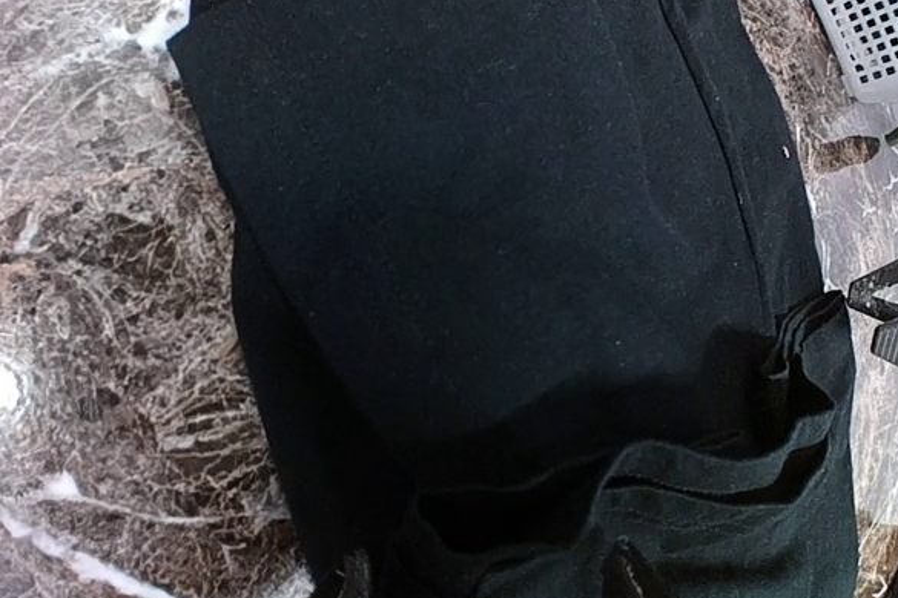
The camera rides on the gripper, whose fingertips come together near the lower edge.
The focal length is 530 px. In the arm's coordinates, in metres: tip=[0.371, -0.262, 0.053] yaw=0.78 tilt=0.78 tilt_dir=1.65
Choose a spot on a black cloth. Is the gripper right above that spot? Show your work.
Black cloth: at (541, 328)
Where the gripper would land: (462, 555)
Error right in the image ≈ 0.030 m
Error up in the image ≈ 0.050 m
Image right, in the arm's axes = (cos(yaw), sin(yaw)) = (cos(0.78), sin(0.78)) = (0.711, 0.703)
Image up, in the arm's axes = (-sin(yaw), cos(yaw)) = (-0.703, 0.711)
Move = error right × image right + error up × image up = 0.030 × (0.711, 0.703) + 0.050 × (-0.703, 0.711) = (-0.014, 0.057) m
Target = tip + move = (0.371, -0.262) + (-0.014, 0.057) = (0.357, -0.205) m
Length of the move = √((-0.014)² + 0.057²) = 0.059 m
Lined up (within 0.02 m)? 0.059 ≥ 0.02, so no
